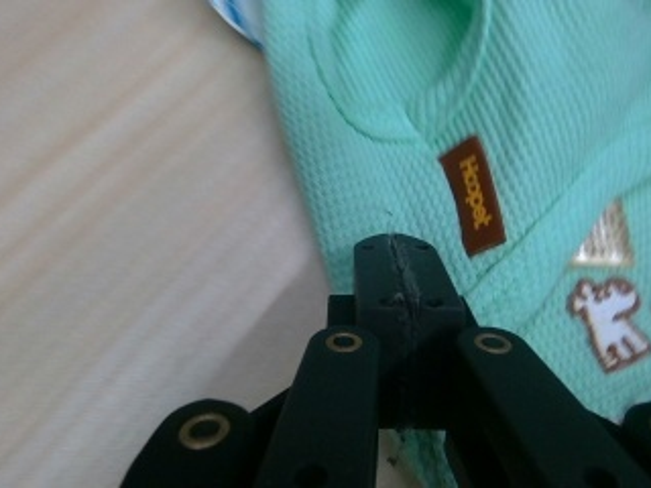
Prompt: Kindly provide the distance between the shirt at 531,100 and the point at 458,141.
Response: 0.020 m

Prompt: At what distance from the camera does the brown label at 472,194 appear?
Response: 0.105 m

Prompt: Does the shirt at 531,100 sit beyond the 0.3 m mark from the camera? (Y/N)
Response: N

Prompt: i need the depth for the point at 72,139
Response: 0.137 m

Prompt: Out of the point at 377,299 and the point at 639,287, which is closer in?
Response: The point at 377,299

Prompt: Where along the depth axis is the point at 407,332, counting from the camera?
Response: 0.077 m

Prompt: Find the distance between the point at 440,133 and the camera.
Response: 0.115 m

Prompt: Work out how far the point at 599,267 is from the camera's viewpoint.
Response: 0.102 m

